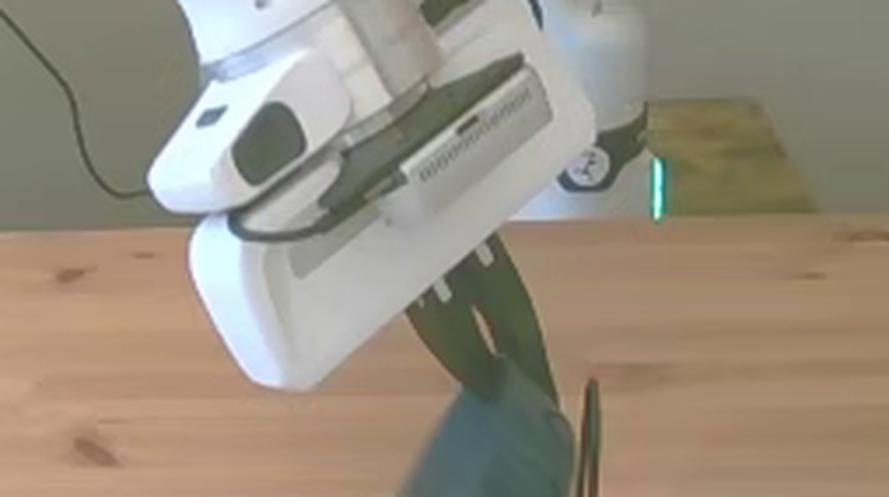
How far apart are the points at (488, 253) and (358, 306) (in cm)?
7.4
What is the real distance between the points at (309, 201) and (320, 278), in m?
0.032
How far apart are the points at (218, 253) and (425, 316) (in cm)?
10.4
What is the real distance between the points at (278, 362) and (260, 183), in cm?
7.3
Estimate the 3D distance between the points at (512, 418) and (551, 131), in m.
0.130
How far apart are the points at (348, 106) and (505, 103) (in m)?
0.095
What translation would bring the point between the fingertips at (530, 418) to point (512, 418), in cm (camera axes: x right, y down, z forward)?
-0.9, -0.1, -1.4
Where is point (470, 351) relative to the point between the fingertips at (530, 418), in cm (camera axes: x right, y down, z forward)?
-3.0, -3.2, -3.3
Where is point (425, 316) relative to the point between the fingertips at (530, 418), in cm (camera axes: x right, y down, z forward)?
-5.0, -4.7, -4.5
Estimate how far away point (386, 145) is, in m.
0.558
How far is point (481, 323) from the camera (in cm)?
61.0
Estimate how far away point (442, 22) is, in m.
0.601
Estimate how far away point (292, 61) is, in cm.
53.0
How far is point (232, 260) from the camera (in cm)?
53.2
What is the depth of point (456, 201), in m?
0.591
